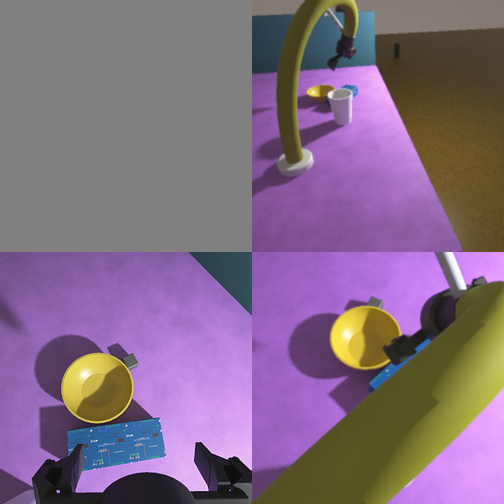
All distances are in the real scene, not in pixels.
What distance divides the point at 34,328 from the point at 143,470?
1.084 ft

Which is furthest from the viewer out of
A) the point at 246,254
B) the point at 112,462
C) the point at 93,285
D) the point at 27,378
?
the point at 246,254

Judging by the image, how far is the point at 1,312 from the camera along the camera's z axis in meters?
0.334

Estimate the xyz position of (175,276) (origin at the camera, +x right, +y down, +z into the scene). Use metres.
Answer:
(0.116, -0.239, 0.404)

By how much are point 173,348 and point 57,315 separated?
24.7 centimetres

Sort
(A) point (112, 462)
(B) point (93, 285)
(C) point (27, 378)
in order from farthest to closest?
(B) point (93, 285) > (C) point (27, 378) > (A) point (112, 462)

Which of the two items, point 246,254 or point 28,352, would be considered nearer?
point 28,352

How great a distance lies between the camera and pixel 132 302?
0.372m

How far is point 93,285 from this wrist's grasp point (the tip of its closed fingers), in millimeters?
356

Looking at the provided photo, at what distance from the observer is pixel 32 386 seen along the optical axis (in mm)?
306

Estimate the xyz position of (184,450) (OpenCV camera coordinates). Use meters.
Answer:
(0.106, 0.130, 0.308)

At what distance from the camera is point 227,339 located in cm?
37.6

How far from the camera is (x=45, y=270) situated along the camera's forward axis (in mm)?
368

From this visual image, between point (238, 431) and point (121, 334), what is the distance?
296 mm

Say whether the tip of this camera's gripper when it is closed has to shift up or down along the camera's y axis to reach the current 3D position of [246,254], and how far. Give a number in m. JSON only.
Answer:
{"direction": "up", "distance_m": 0.369}

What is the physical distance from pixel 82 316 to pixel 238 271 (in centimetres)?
42.6

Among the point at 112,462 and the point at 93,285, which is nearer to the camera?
the point at 112,462

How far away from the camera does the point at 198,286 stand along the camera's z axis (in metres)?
0.403

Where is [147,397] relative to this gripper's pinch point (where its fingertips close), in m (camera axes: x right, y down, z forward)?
(0.028, -0.031, 0.166)

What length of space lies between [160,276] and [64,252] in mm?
226

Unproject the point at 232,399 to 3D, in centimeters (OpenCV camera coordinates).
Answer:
(21.4, 4.3, 34.3)

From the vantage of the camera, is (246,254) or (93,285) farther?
(246,254)

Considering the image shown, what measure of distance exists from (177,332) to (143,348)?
3.44 inches

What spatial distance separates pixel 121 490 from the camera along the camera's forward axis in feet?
0.292

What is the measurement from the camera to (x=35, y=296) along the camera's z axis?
13.79 inches

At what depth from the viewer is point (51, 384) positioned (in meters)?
0.311

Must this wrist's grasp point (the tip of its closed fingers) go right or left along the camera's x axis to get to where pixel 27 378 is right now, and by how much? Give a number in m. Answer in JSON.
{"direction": "left", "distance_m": 0.190}
